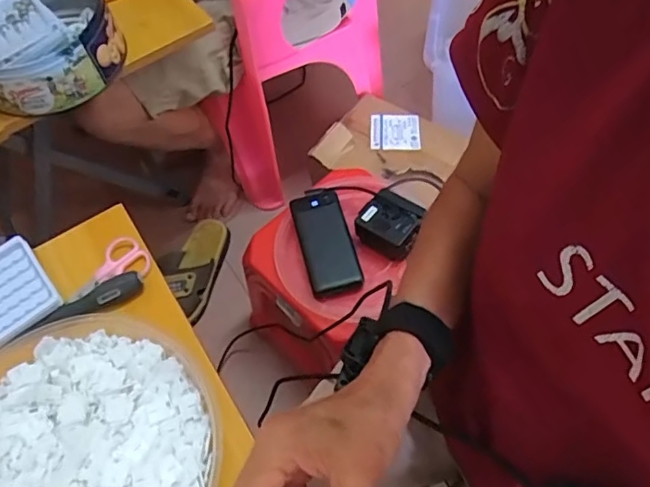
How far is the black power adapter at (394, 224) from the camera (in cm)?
76.1
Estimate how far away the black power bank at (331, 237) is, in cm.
75.3
